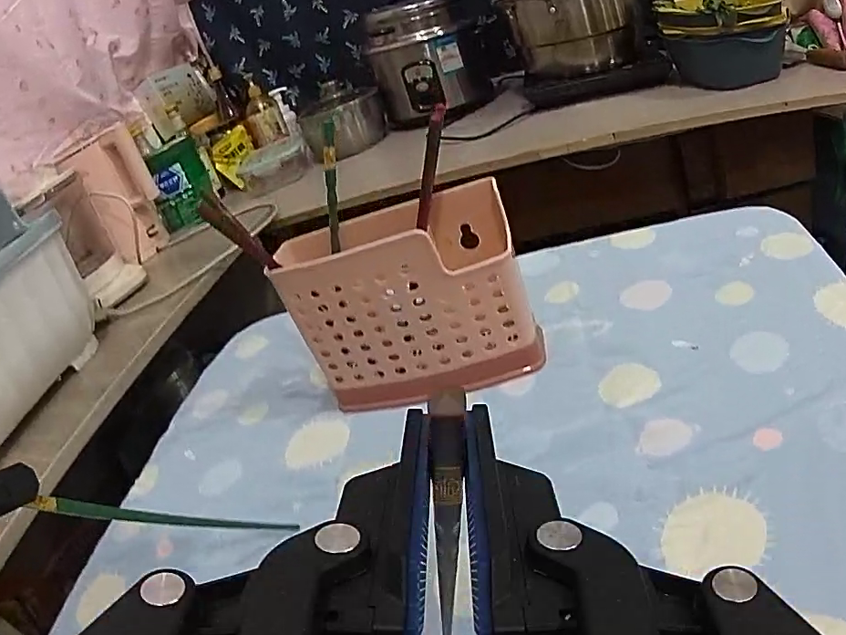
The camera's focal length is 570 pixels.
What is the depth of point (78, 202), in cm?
75.8
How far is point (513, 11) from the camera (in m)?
0.938
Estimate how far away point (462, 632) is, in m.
0.269
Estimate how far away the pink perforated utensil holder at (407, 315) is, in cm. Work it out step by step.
Actual size ~ 18.0 cm
Opposite edges: (304, 338), (519, 271)
Apparent size = sqrt((519 - 304)**2 + (338 - 271)**2) = 225 px
Depth = focal length * actual size / apparent size = 570 * 18.0 / 225 = 45.6 cm
